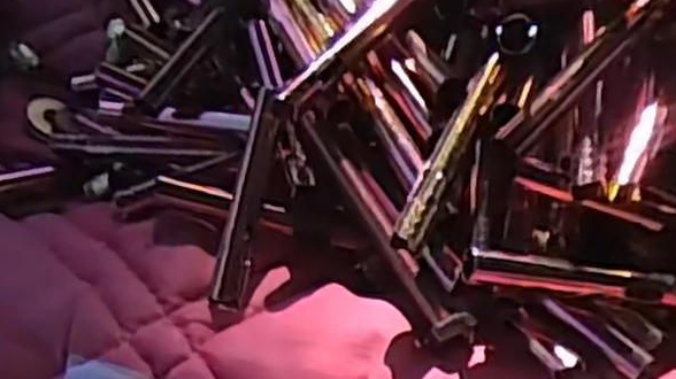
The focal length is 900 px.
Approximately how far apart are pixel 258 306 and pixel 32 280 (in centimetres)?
7.9

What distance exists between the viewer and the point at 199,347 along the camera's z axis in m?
0.302

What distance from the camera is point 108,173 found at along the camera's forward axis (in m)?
0.376

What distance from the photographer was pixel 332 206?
33.7 centimetres

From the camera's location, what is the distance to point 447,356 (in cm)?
30.0

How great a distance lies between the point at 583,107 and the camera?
319 millimetres

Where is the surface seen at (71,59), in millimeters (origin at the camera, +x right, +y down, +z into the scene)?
(-129, -62, 441)

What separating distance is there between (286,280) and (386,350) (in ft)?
0.167

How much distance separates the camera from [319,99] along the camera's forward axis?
336 millimetres

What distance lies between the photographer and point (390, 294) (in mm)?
314

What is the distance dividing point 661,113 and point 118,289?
0.656 feet

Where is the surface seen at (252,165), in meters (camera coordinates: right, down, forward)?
(-0.032, -0.008, 0.331)

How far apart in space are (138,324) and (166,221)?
0.048 metres

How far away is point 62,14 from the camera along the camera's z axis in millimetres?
453

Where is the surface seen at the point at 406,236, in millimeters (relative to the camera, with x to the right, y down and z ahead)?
(22, 15, 294)

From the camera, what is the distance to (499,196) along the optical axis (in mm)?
322

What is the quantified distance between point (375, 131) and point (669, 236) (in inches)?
4.42

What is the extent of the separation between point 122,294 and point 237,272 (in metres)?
0.042
